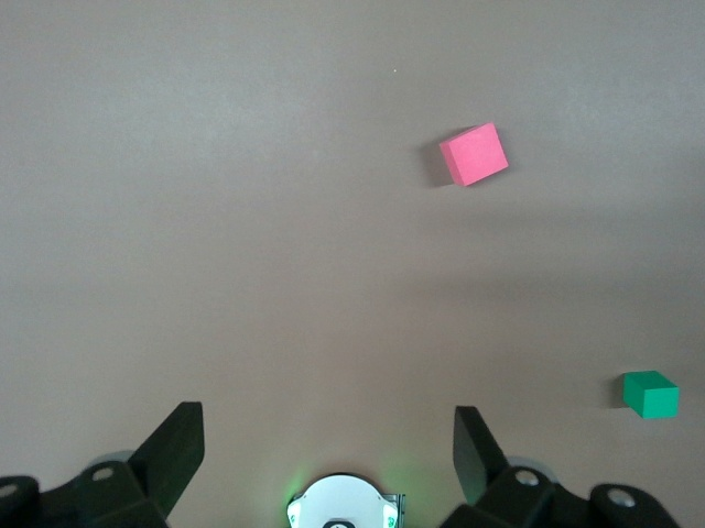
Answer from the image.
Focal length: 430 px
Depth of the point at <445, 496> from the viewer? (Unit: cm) 72.7 cm
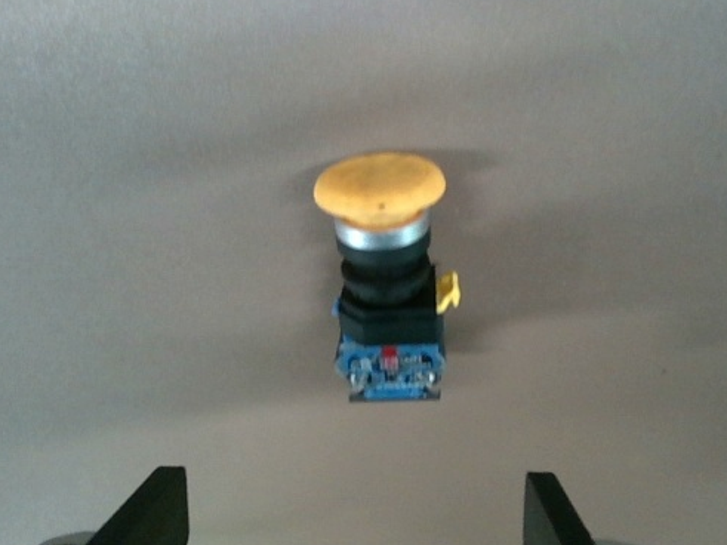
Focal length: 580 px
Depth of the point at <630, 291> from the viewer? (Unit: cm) 19.8 cm
